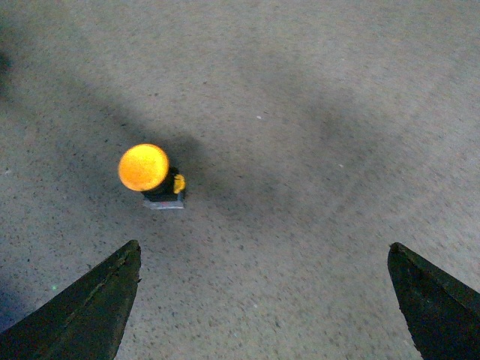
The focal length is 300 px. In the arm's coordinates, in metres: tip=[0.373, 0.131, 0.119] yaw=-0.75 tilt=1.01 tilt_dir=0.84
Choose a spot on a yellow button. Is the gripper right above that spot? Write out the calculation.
Yellow button: pixel (144, 164)
Spot straight below the gripper: (253, 303)
Offset right in the picture ≈ -0.085 m
Offset up in the picture ≈ 0.091 m
Picture right, in the arm's axes = (cos(yaw), sin(yaw)) = (cos(-0.75), sin(-0.75)) = (0.732, -0.682)
Picture up, in the arm's axes = (-sin(yaw), cos(yaw)) = (0.682, 0.732)
Move = offset right · picture right + offset up · picture up = -0.085 · (0.732, -0.682) + 0.091 · (0.682, 0.732) = (0.000, 0.125) m
Goal = tip + move = (0.373, 0.131) + (0.000, 0.125) = (0.373, 0.256) m
Length of the move = √(0.000² + 0.125²) = 0.125 m
Lined up (within 0.02 m)? 0.125 ≥ 0.02, so no
